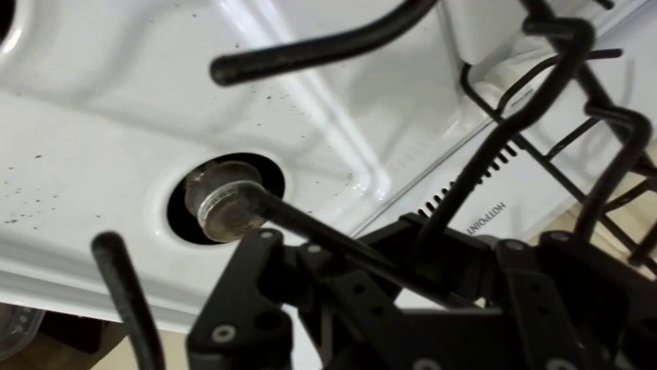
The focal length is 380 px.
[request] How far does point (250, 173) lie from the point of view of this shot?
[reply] approximately 31 cm
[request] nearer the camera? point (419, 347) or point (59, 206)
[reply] point (419, 347)
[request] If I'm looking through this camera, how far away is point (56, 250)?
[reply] approximately 27 cm
